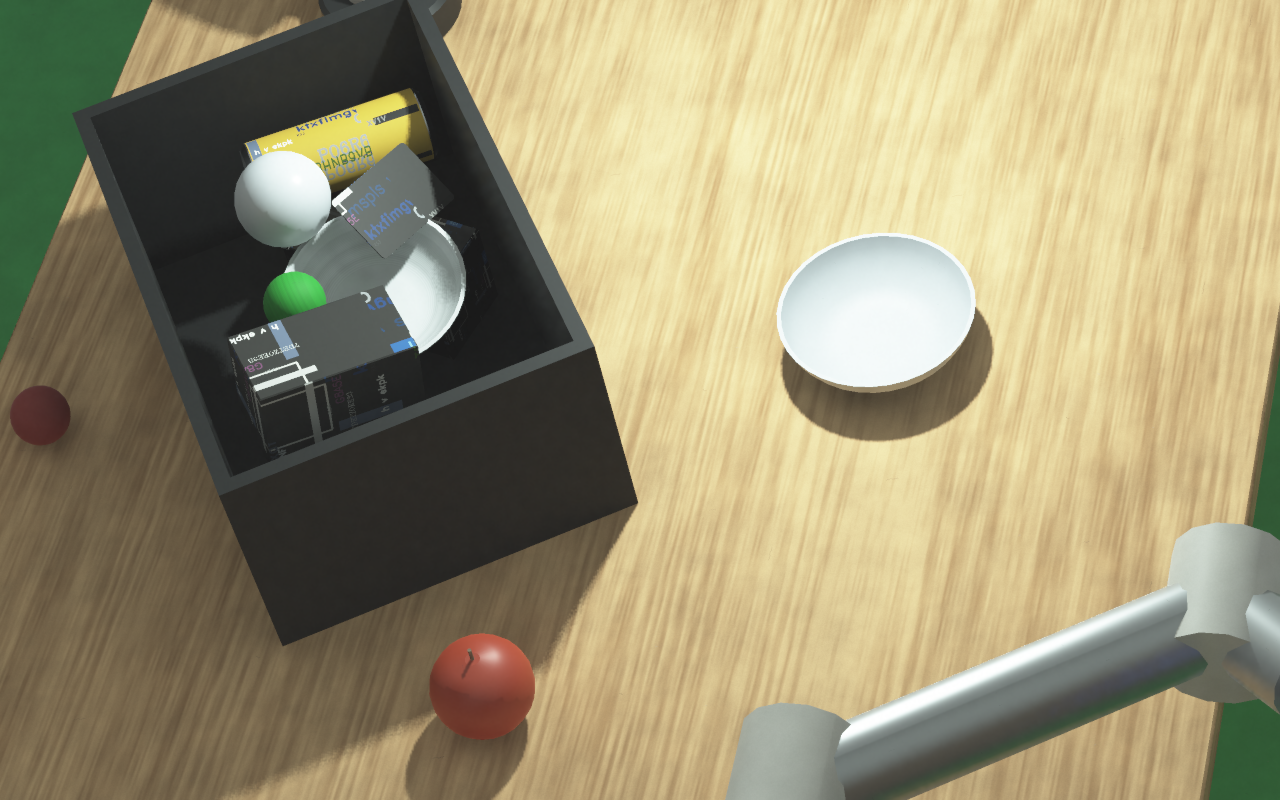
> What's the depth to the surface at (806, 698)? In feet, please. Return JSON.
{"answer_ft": 7.9}
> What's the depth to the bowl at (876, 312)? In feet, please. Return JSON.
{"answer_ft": 8.5}
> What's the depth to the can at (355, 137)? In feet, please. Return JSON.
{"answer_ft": 8.6}
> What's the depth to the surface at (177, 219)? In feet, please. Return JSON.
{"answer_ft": 8.9}
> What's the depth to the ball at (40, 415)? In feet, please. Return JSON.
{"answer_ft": 8.6}
